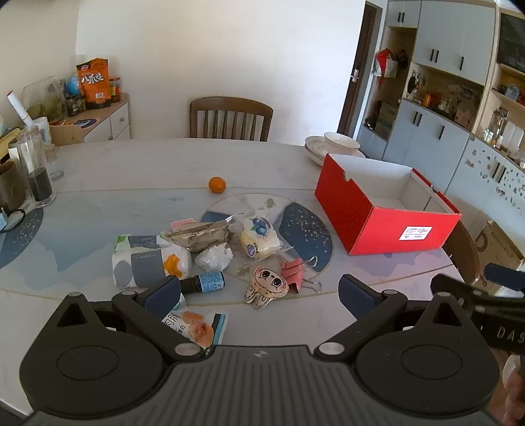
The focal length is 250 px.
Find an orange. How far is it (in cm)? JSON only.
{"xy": [217, 184], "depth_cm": 50.0}
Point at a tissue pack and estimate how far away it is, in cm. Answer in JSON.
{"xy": [144, 260], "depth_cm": 29.6}
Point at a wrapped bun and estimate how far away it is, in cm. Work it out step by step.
Location: (259, 239)
Opposite edges: (248, 216), (266, 257)
Size in pixels = sqrt((266 - 248)^2 + (257 - 216)^2) = 45 px
Actual size ≈ 7.0 cm
Distance from the camera = focal length * actual size / size in pixels = 250 * 7.0 / 45 = 38.9 cm
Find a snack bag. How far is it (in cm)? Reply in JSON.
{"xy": [196, 327], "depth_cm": 25.9}
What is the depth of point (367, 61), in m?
2.501
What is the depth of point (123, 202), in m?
0.443
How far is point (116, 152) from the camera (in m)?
0.614
